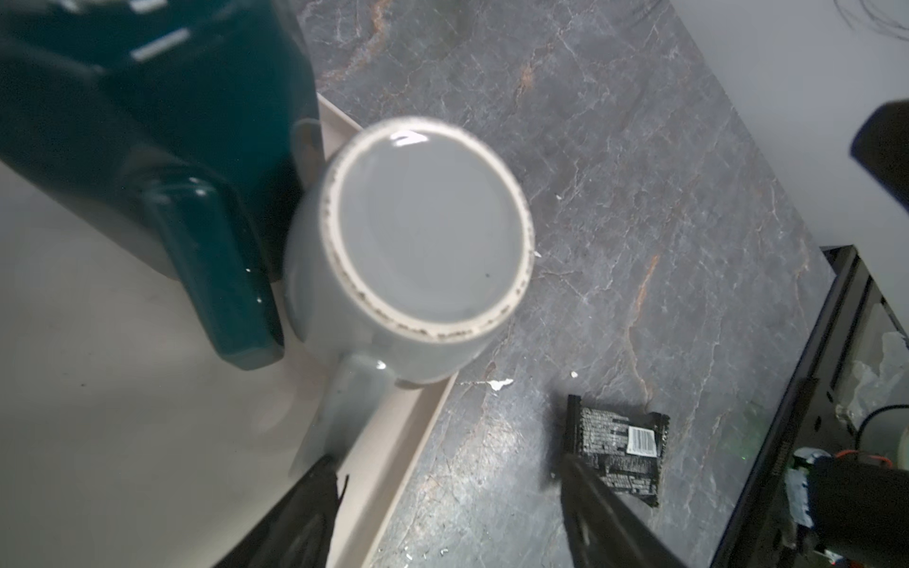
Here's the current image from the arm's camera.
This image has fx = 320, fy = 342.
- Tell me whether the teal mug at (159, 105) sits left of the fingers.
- yep
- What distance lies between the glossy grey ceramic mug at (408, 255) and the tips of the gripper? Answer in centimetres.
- It measures 6.2 centimetres.
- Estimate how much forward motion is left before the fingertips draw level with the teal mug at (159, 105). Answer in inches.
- That'd be 0.2 inches.
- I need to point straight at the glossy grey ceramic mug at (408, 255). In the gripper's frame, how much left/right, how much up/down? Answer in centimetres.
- Move the gripper 0.9 centimetres left and 6.1 centimetres up.
